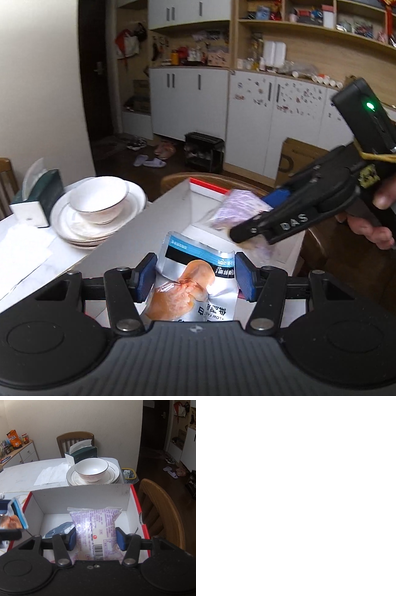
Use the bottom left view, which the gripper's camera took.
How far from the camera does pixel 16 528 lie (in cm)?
11.1

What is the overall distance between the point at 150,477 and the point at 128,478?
704mm

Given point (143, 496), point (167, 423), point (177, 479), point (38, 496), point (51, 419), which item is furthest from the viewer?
point (167, 423)

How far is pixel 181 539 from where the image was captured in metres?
0.230

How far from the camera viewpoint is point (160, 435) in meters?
2.236

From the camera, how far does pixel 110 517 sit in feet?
0.449

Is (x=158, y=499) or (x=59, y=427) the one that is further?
(x=59, y=427)

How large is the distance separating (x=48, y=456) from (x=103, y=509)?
1.470 metres

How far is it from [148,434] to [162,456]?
0.633 m

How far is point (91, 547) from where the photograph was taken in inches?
4.73

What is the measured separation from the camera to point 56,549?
0.067 meters

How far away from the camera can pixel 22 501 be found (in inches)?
16.27

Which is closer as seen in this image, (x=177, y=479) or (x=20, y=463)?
(x=20, y=463)

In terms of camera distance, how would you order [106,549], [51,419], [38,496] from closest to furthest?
[106,549] → [38,496] → [51,419]

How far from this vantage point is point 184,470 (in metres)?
1.741

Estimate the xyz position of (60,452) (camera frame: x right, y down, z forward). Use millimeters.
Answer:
(-456, -564, 1240)

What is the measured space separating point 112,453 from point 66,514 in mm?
1116

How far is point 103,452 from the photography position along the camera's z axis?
126.6cm

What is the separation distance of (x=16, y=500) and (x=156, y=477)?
1964mm

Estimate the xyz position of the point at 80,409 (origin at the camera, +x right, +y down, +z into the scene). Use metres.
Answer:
(-0.175, -0.922, 0.890)

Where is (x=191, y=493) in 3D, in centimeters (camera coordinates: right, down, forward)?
(155.3, -10.4, 138.6)

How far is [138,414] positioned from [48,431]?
3.329 feet

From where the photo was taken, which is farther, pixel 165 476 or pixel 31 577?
pixel 165 476
